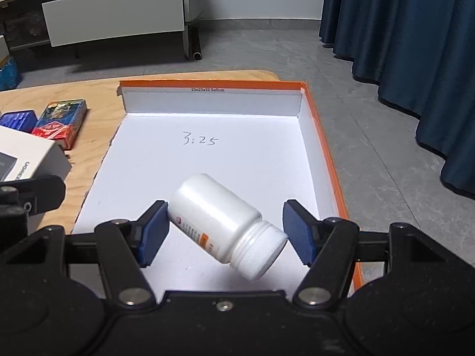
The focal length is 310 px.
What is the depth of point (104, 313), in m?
0.048
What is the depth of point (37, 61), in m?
1.412
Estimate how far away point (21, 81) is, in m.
1.257
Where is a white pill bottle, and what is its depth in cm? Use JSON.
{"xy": [230, 230], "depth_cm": 11.9}
